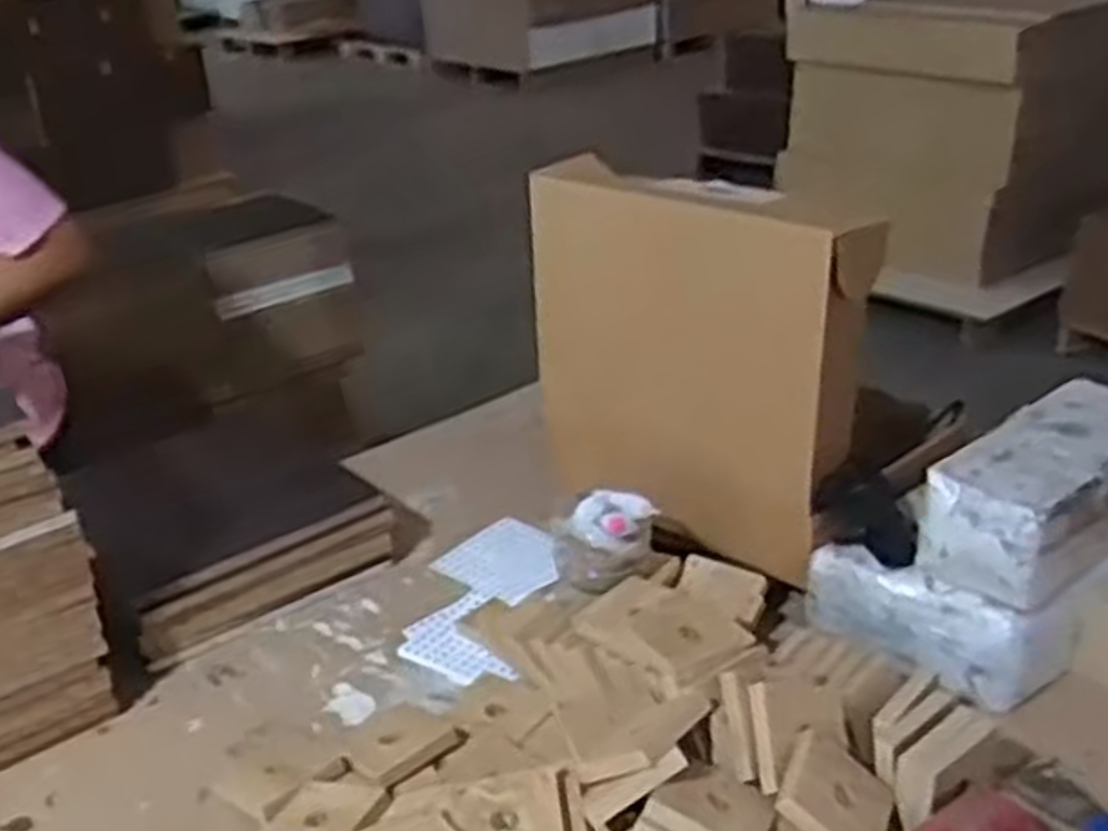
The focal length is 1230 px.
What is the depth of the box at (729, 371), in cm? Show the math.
Endpoints: (710, 182), (710, 553)
Real size ~ 36.1 cm
Size in pixels = 553 - 182 = 371 px
Depth = focal length * real size / size in pixels = 1230 * 36.1 / 371 = 119.7 cm
